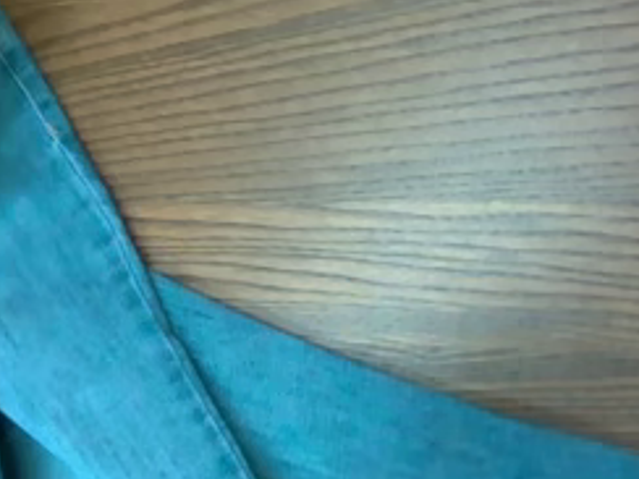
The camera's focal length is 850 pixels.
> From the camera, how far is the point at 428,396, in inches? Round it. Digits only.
17
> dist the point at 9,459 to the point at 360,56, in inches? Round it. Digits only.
12
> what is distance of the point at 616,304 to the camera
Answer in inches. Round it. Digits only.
17
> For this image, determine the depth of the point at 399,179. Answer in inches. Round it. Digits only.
18
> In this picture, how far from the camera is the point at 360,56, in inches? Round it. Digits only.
18
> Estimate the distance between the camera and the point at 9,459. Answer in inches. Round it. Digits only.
18
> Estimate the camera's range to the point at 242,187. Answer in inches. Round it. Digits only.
18
